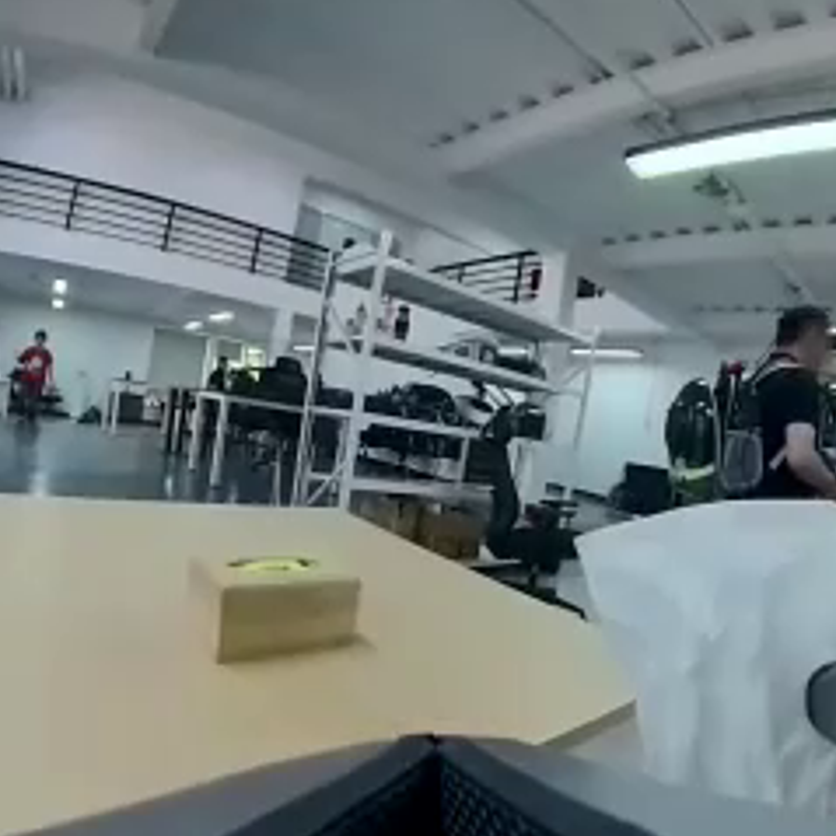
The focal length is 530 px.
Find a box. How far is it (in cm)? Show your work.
Pixel: (285, 610)
Endpoints: (217, 614), (362, 589)
Apparent span = sqrt((362 - 217)^2 + (614 - 589)^2) = 147 px
Actual span ≈ 15.2 cm
Distance = focal length * actual span / apparent span = 530 * 15.2 / 147 = 54.8 cm
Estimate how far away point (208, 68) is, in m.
2.202
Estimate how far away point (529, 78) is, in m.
2.263
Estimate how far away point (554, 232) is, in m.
3.953
